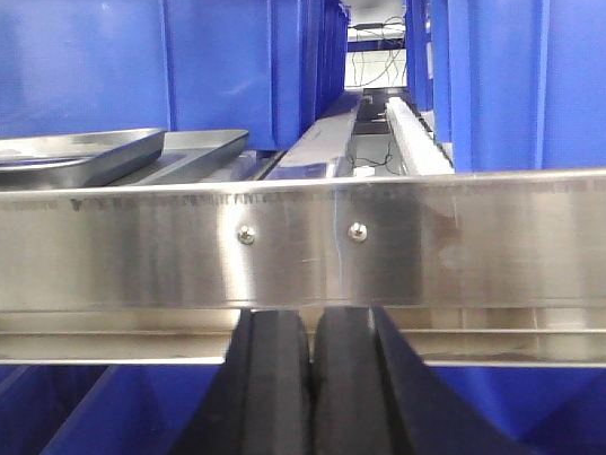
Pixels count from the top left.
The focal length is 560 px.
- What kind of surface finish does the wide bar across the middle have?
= Smooth, shiny metal
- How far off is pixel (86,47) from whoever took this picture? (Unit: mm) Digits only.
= 522
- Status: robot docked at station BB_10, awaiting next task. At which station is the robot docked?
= The robot is docked at station BB_10.
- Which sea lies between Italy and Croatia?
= The Adriatic Sea
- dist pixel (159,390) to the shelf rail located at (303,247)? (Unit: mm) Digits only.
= 726
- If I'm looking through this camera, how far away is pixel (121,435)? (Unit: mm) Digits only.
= 859
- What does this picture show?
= A wide metal bar with two round fasteners runs across the view, with silver trays and tall blue panels behind it and dark gripper fingers at the bottom.
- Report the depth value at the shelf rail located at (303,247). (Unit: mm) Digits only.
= 274
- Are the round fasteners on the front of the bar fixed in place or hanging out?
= Fixed in place
